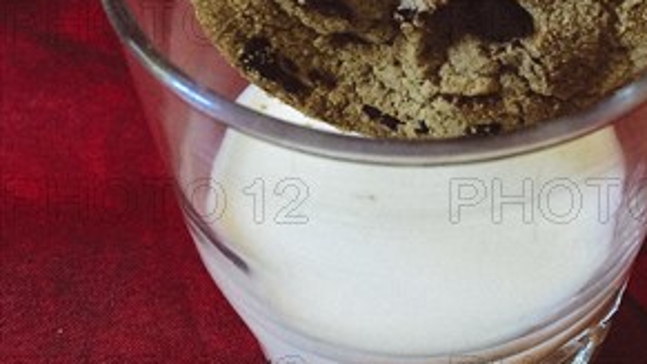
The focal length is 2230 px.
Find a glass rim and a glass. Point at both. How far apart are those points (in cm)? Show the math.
Glass rim: at (405, 147), depth ~ 27.6 cm
Glass: at (405, 223), depth ~ 30.0 cm
Offset across the image ~ 1.1 cm
Depth offset = 30.0 - 27.6 = 2.4 cm
Distance = sqrt(offset across the image**2 + depth offset**2) = sqrt(1.1**2 + 2.4**2) = 2.6 cm
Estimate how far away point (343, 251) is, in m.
0.309
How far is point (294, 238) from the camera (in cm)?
31.3
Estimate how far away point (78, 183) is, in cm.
38.5
